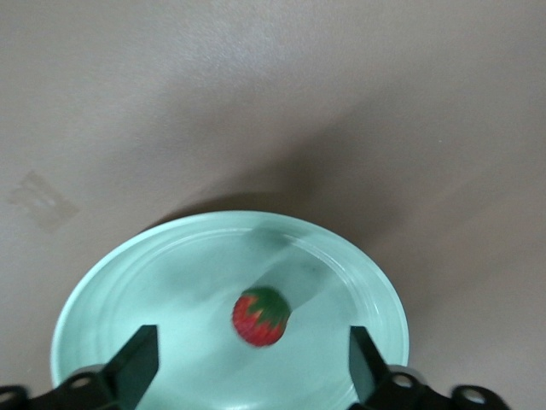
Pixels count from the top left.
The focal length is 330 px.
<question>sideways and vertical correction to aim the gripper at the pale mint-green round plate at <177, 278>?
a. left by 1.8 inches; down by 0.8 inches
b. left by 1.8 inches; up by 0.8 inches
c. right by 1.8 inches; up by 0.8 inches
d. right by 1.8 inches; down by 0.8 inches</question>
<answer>b</answer>
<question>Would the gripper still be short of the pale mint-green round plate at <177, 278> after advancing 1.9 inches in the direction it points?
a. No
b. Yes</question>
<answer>a</answer>
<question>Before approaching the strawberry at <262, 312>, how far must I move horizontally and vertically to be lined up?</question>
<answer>right by 0.1 inches; up by 0.3 inches</answer>
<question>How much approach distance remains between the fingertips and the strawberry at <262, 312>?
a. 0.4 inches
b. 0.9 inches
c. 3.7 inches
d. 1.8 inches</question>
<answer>a</answer>
